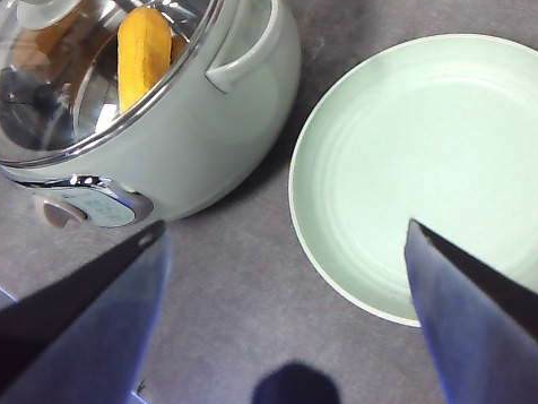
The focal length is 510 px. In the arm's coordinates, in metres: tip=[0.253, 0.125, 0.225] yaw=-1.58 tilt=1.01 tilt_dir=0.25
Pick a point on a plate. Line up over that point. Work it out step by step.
Plate: pixel (449, 170)
Going straight down, the gripper lands at: (422, 368)
Gap right in the image ~ 0.036 m
Gap up in the image ~ 0.117 m
Image right, in the arm's axes = (cos(yaw), sin(yaw)) = (cos(-1.58), sin(-1.58)) = (-0.009, -1.000)
Image up, in the arm's axes = (-sin(yaw), cos(yaw)) = (1.000, -0.009)
Move = gap right * image right + gap up * image up = 0.036 * (-0.009, -1.000) + 0.117 * (1.000, -0.009) = (0.117, -0.037) m
New position = tip + move = (0.253, 0.125) + (0.117, -0.037) = (0.370, 0.088) m
Distance to move = sqrt(0.117**2 + (-0.037)**2) = 0.123 m
Lined up to begin with (within 0.02 m)? 0.123 >= 0.02, so no
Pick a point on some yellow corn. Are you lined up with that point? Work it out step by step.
Yellow corn: pixel (141, 51)
Going straight down, the gripper lands at: (422, 368)
Gap right in the image ~ -0.176 m
Gap up in the image ~ 0.227 m
Image right, in the arm's axes = (cos(yaw), sin(yaw)) = (cos(-1.58), sin(-1.58)) = (-0.009, -1.000)
Image up, in the arm's axes = (-sin(yaw), cos(yaw)) = (1.000, -0.009)
Move = gap right * image right + gap up * image up = -0.176 * (-0.009, -1.000) + 0.227 * (1.000, -0.009) = (0.229, 0.174) m
New position = tip + move = (0.253, 0.125) + (0.229, 0.174) = (0.482, 0.299) m
Distance to move = sqrt(0.229**2 + 0.174**2) = 0.288 m
Lined up (within 0.02 m)? 0.288 >= 0.02, so no
